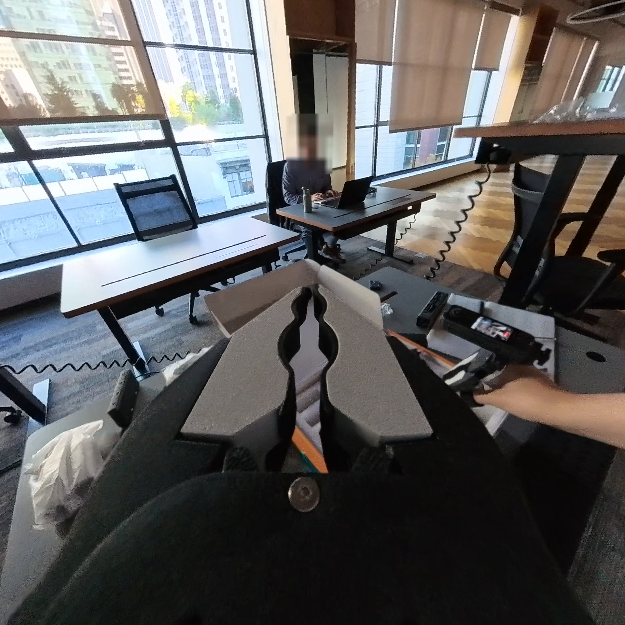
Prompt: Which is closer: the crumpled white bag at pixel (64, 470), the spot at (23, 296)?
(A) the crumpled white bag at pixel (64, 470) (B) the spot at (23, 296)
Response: (A)

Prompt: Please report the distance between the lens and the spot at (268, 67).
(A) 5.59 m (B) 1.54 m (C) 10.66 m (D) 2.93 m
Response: (D)

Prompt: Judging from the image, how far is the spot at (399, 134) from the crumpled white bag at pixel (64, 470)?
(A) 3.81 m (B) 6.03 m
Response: (B)

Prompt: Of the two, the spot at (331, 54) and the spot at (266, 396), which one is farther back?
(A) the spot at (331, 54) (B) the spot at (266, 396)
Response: (A)

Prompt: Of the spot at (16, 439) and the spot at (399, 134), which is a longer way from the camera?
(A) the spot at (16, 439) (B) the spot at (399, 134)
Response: (B)

